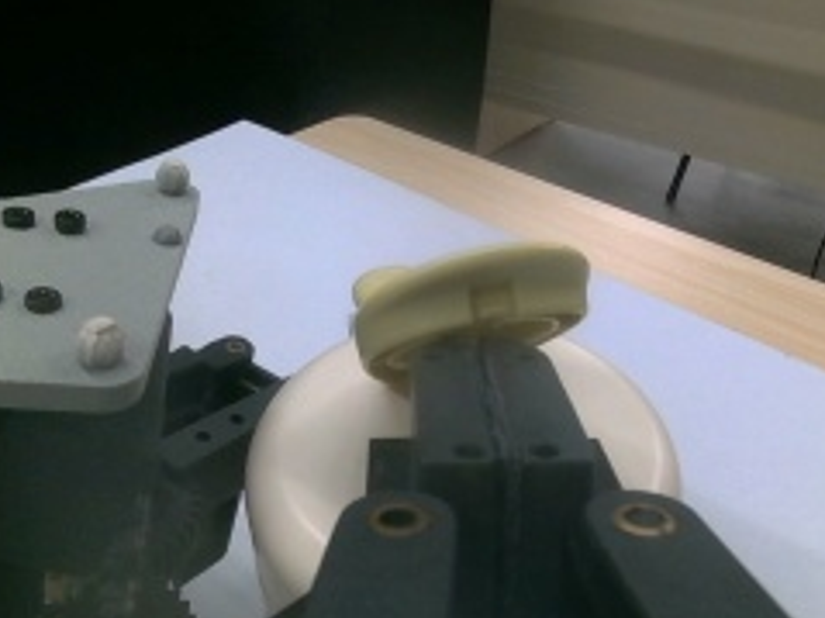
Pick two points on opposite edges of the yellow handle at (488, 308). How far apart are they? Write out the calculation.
Actual span ≈ 3.3 cm
Edges: (354, 337), (583, 289)
Apparent span = sqrt((583 - 354)^2 + (337 - 289)^2) = 234 px
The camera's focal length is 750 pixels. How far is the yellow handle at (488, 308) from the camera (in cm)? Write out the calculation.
Depth = focal length * actual span / apparent span = 750 * 3.3 / 234 = 10.6 cm
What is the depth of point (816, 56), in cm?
122.0
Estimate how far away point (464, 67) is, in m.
1.24
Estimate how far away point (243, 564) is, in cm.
24.9
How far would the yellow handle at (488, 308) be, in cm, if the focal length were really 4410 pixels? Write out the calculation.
Depth = focal length * actual span / apparent span = 4410 * 3.3 / 234 = 62.2 cm
